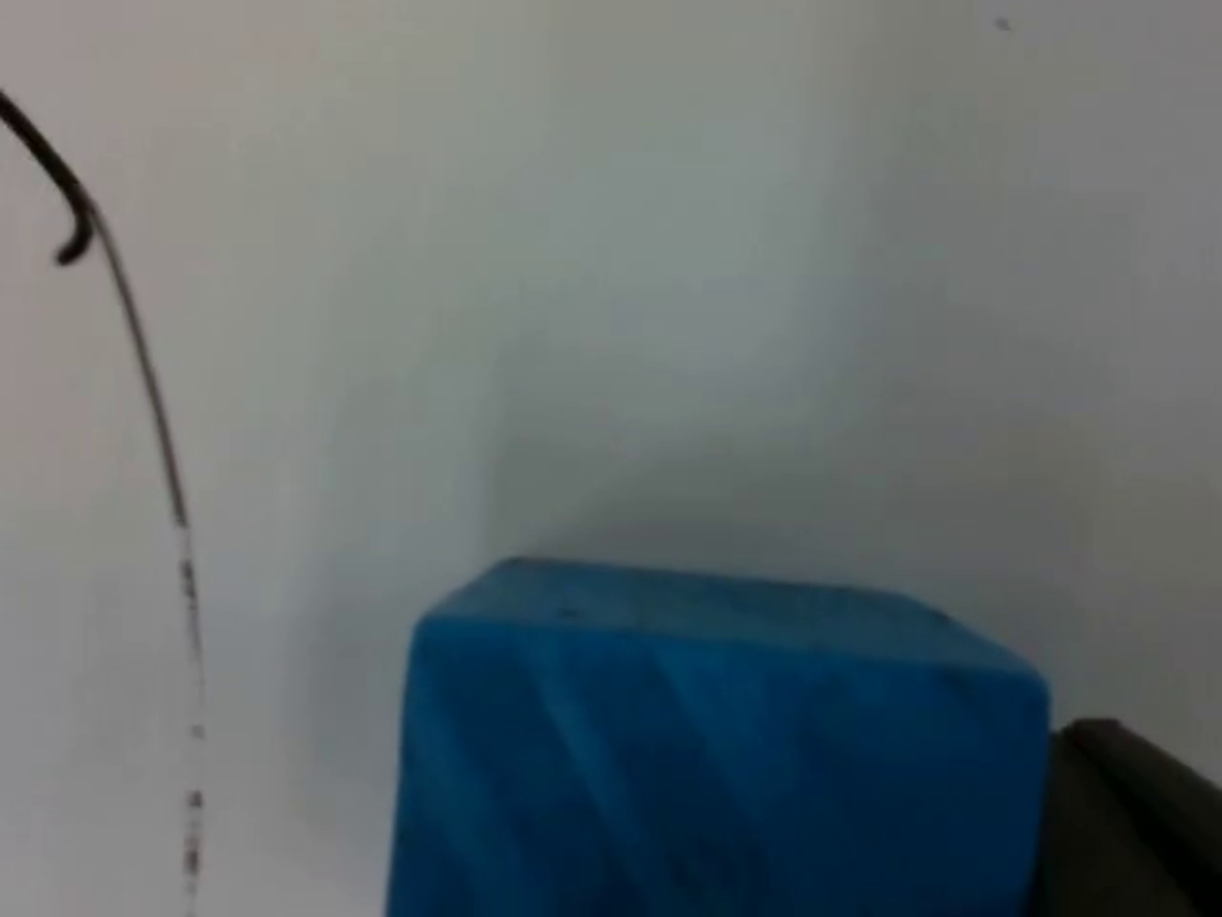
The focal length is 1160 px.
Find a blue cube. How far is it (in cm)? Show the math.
Position in the image: (716, 747)
Edge pixels: (401, 738), (1047, 738)
Span in the image = 1047 - 401 = 646 px
Actual span ~ 4.9 cm
Distance = focal length * actual span / span in the image = 1160 * 4.9 / 646 = 8.8 cm
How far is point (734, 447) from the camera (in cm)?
13.4
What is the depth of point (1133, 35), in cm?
12.9
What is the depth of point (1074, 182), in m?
0.130
